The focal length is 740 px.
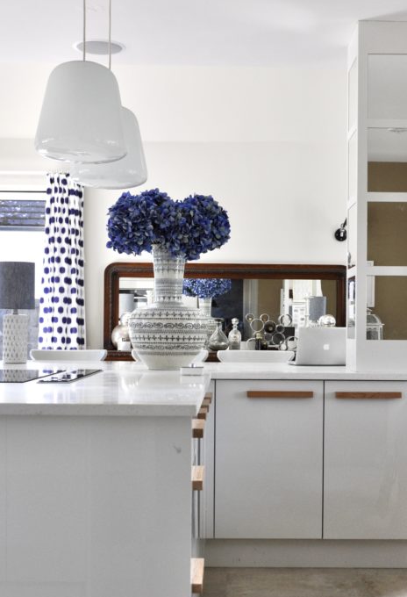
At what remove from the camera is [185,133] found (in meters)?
5.84

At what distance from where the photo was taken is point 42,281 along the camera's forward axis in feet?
19.1

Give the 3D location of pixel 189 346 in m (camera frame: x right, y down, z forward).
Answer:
(-0.05, 0.19, 2.87)

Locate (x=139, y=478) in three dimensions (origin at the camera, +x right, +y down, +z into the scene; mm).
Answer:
(-165, 460, 1888)

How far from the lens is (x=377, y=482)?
329cm

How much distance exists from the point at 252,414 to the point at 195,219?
97cm

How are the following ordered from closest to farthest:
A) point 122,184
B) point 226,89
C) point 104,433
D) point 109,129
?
point 104,433 → point 109,129 → point 122,184 → point 226,89

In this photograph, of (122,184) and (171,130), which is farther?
(171,130)

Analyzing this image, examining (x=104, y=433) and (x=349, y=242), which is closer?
(x=104, y=433)

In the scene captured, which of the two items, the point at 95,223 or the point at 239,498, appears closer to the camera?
the point at 239,498

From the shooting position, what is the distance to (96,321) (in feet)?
19.5

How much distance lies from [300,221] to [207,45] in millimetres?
2225

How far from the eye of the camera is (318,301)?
5481mm

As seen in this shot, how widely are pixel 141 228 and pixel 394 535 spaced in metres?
1.78

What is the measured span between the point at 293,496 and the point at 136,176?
158 cm

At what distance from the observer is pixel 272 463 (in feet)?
10.9

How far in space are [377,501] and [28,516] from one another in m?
1.90

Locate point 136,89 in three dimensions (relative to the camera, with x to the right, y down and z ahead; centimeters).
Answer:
(-50, -155, 558)

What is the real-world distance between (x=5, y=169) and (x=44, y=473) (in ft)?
14.6

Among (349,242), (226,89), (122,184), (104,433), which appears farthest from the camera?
(226,89)

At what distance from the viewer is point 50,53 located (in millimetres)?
4077

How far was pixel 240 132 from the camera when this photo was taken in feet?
19.1

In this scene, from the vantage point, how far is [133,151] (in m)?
3.16
